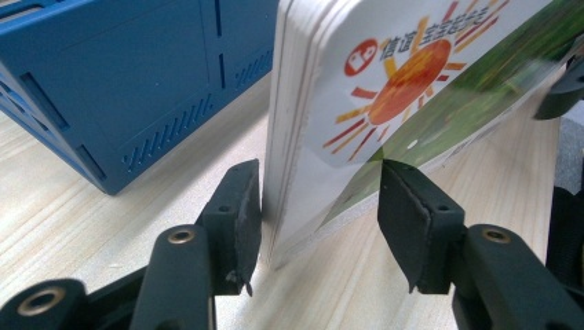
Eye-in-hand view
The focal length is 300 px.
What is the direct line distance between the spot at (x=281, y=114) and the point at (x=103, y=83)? 8.7 centimetres
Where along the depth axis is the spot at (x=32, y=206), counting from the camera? 14.6 centimetres
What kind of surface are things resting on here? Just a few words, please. A light wood-grain surface.
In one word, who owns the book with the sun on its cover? Unknown
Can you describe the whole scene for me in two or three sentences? Two black gripper fingers are positioned on either side of a thick-paged book that stands on a light wood-grain surface. The book's cover shows an orange sun with colourful rays, some Chinese characters and a green area. A blue plastic container sits at the upper left, and some dark objects are partly visible at the right edge.
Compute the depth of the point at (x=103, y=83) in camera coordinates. 11.3 centimetres
